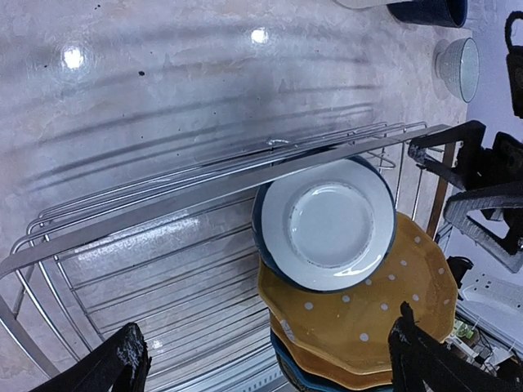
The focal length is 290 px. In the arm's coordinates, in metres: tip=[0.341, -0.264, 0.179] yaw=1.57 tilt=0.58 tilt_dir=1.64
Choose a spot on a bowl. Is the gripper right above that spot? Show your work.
Bowl: at (324, 220)
Spot straight below the gripper: (149, 190)
Offset right in the picture ≈ 0.083 m
Offset up in the picture ≈ -0.004 m
Picture right, in the arm's axes = (cos(yaw), sin(yaw)) = (cos(1.57), sin(1.57)) = (0.001, 1.000)
Picture up, in the arm's axes = (-sin(yaw), cos(yaw)) = (-1.000, 0.001)
Move = offset right × picture right + offset up × picture up = 0.083 × (0.001, 1.000) + (-0.004) × (-1.000, 0.001) = (0.004, 0.083) m
Goal = tip + move = (0.341, -0.264) + (0.004, 0.083) = (0.345, -0.181) m
Length of the move = √(0.004² + 0.083²) = 0.083 m
Lined up (within 0.02 m)? 0.083 ≥ 0.02, so no
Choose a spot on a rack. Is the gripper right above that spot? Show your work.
Rack: at (155, 252)
Spot straight below the gripper: (149, 190)
Offset right in the picture ≈ -0.006 m, ignoring height (the point only appears right of the landing spot because of the viewpoint)
Offset up in the picture ≈ -0.061 m
Picture right, in the arm's axes = (cos(yaw), sin(yaw)) = (cos(1.57), sin(1.57)) = (0.001, 1.000)
Picture up, in the arm's axes = (-sin(yaw), cos(yaw)) = (-1.000, 0.001)
Move = offset right × picture right + offset up × picture up = -0.006 × (0.001, 1.000) + (-0.061) × (-1.000, 0.001) = (0.061, -0.006) m
Goal = tip + move = (0.341, -0.264) + (0.061, -0.006) = (0.402, -0.270) m
Length of the move = √(0.061² + (-0.006)²) = 0.061 m
Lined up (within 0.02 m)? 0.061 ≥ 0.02, so no
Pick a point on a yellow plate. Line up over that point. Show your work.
Yellow plate: at (344, 327)
Spot straight below the gripper: (149, 190)
Offset right in the picture ≈ 0.095 m
Offset up in the picture ≈ -0.093 m
Picture right, in the arm's axes = (cos(yaw), sin(yaw)) = (cos(1.57), sin(1.57)) = (0.001, 1.000)
Picture up, in the arm's axes = (-sin(yaw), cos(yaw)) = (-1.000, 0.001)
Move = offset right × picture right + offset up × picture up = 0.095 × (0.001, 1.000) + (-0.093) × (-1.000, 0.001) = (0.093, 0.095) m
Goal = tip + move = (0.341, -0.264) + (0.093, 0.095) = (0.434, -0.169) m
Length of the move = √(0.093² + 0.095²) = 0.133 m
Lined up before moving (within 0.02 m)? 0.133 ≥ 0.02, so no
